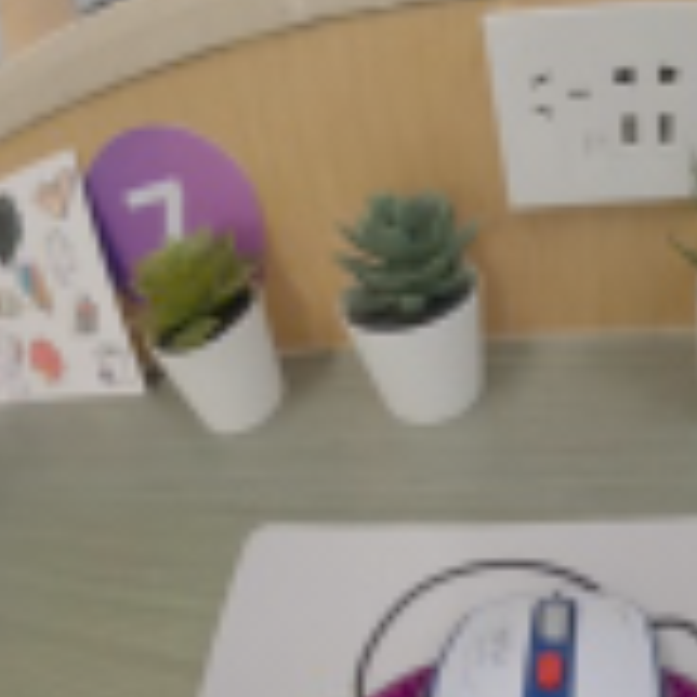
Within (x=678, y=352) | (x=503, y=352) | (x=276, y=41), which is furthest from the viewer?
(x=503, y=352)

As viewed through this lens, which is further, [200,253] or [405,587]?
[200,253]

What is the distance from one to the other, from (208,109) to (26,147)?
0.127m

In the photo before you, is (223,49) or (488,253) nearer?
(223,49)

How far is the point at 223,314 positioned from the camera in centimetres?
31.6

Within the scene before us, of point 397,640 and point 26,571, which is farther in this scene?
point 26,571

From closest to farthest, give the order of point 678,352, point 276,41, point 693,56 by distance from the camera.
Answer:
point 693,56
point 276,41
point 678,352

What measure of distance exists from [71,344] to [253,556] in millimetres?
203

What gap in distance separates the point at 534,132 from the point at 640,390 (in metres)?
0.123

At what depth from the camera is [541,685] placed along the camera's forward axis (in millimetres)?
110

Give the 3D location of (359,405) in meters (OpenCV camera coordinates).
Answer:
(0.005, 0.027, 0.323)

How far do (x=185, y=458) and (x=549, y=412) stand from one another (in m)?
0.182

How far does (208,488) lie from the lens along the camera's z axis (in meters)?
0.310

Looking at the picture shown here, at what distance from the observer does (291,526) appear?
273 mm

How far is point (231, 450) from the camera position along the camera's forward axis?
326 millimetres

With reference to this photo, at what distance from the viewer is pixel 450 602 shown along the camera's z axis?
0.731 ft

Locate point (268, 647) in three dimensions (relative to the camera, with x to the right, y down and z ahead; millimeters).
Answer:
(-35, 109, 231)

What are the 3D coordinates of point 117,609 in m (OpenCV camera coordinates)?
(-0.111, 0.110, 0.269)

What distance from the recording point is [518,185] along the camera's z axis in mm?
268

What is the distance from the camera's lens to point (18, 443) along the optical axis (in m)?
0.398

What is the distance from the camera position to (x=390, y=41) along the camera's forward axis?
0.822ft

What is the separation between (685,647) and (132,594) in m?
0.229

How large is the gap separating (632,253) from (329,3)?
173mm
